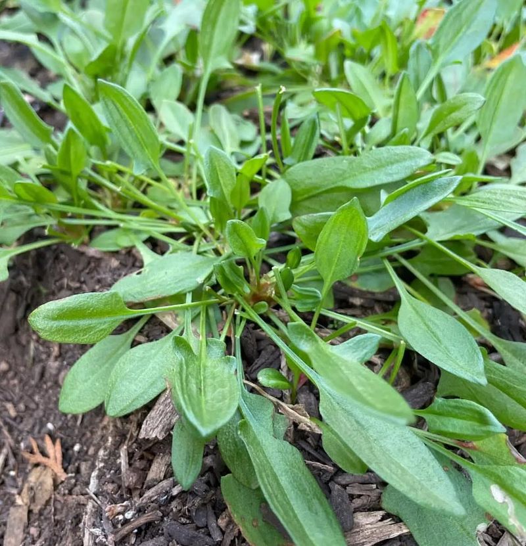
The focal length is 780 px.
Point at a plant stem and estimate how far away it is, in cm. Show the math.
Position in the image: (262, 129)
Edges: (260, 83), (265, 182)
Size in the image = √((265 − 260)² + (182 − 83)²) = 99 px
Actual size ≈ 3.1 cm
Depth = focal length × actual size ÷ size in the image = 780 × 3.1 ÷ 99 = 24.4 cm
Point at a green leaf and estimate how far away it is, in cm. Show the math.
Position in the image: (356, 171)
Edges: (287, 182), (432, 156)
Size in the image = √((432 − 287)² + (182 − 156)²) = 147 px
Actual size ≈ 4.3 cm
Depth = focal length × actual size ÷ size in the image = 780 × 4.3 ÷ 147 = 22.8 cm
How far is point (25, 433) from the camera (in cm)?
24.7
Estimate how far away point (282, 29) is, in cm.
30.5
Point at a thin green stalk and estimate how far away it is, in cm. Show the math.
Position in the image: (198, 125)
Edges: (192, 196), (207, 70)
Size in the image = √((207 − 192)² + (196 − 70)²) = 127 px
Actual size ≈ 4.3 cm
Depth = focal length × actual size ÷ size in the image = 780 × 4.3 ÷ 127 = 26.4 cm
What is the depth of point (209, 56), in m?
0.27
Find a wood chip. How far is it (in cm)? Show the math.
Position in the image: (160, 418)
Edges: (148, 439), (171, 395)
Size in the image = √((171 − 148)² + (439 − 395)²) = 50 px
Actual size ≈ 1.4 cm
Depth = focal length × actual size ÷ size in the image = 780 × 1.4 ÷ 50 = 21.8 cm
